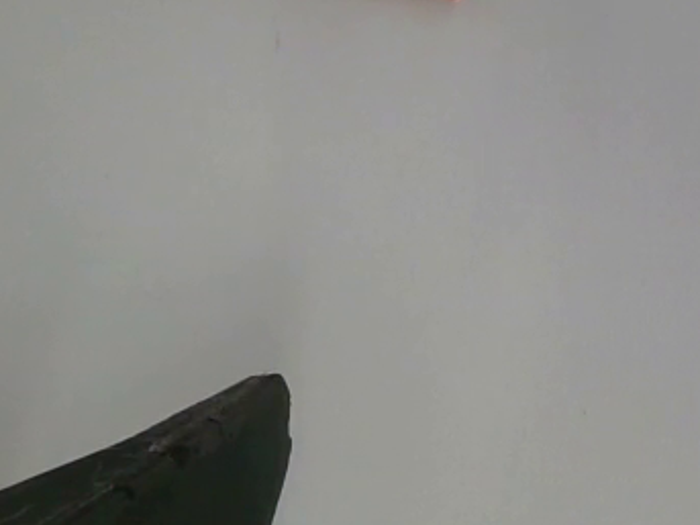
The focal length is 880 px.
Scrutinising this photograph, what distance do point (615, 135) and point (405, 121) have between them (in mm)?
122

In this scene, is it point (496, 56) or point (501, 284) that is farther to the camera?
point (496, 56)

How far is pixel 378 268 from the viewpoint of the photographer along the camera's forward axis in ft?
1.280

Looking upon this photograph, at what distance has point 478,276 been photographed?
0.404m

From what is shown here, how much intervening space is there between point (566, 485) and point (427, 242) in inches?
4.93

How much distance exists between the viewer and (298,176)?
1.300ft

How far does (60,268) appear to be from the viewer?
0.353 m

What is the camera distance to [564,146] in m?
0.449

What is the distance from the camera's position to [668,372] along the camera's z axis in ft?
1.354

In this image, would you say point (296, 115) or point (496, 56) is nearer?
point (296, 115)

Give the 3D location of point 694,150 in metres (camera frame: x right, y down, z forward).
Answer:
(0.194, -0.066, 0.478)

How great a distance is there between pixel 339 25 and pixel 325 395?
18.1cm

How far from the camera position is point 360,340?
375 mm

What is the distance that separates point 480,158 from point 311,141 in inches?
3.27

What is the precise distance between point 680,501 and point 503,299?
127mm

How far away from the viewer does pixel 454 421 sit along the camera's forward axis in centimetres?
37.3

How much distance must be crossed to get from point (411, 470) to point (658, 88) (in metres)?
0.271

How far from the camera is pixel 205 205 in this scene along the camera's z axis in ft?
1.242

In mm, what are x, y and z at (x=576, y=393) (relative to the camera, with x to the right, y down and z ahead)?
(102, 60, 394)

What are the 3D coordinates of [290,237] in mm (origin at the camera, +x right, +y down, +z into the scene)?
(-25, -11, 385)
